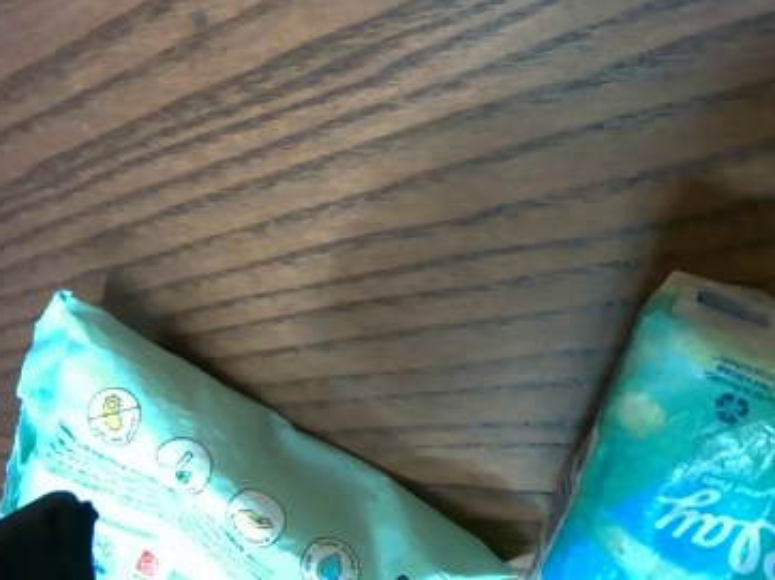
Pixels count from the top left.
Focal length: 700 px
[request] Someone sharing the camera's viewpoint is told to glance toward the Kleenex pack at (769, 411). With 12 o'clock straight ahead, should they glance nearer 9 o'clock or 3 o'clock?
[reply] 3 o'clock.
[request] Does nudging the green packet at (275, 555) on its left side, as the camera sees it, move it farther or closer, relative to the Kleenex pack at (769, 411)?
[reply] Closer.
